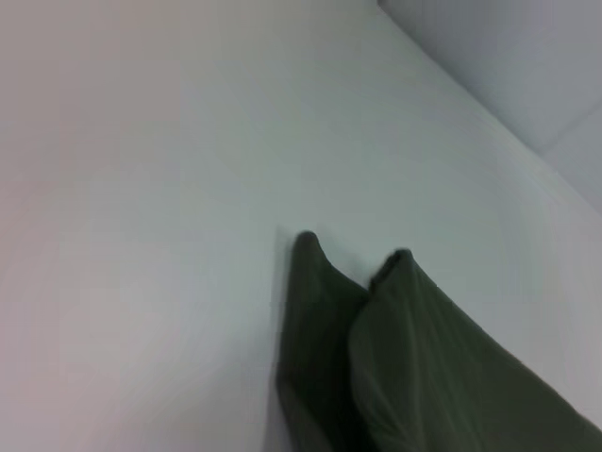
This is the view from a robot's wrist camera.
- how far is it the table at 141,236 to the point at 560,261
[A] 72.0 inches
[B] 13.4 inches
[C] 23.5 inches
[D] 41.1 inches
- [C]
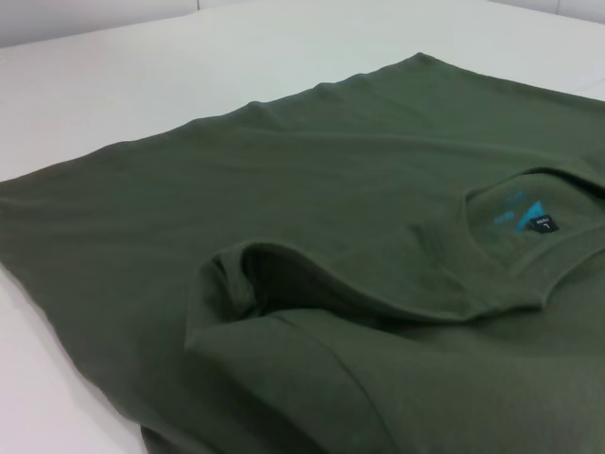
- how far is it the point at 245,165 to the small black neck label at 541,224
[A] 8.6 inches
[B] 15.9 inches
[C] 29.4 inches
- [A]
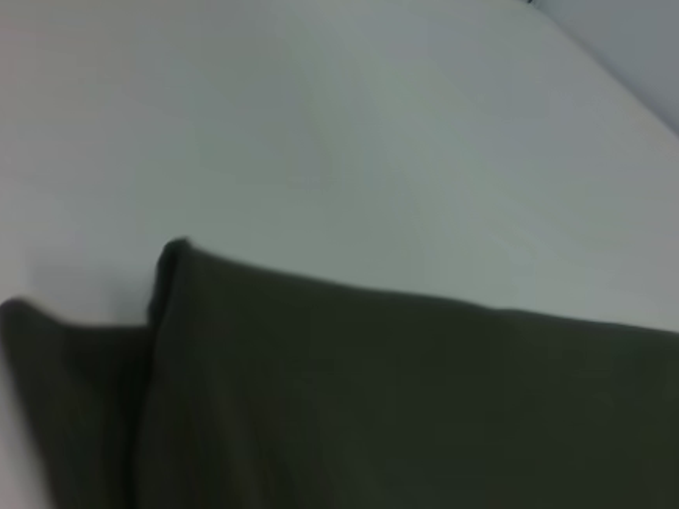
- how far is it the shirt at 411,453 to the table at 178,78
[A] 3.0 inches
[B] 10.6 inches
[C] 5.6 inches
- [B]
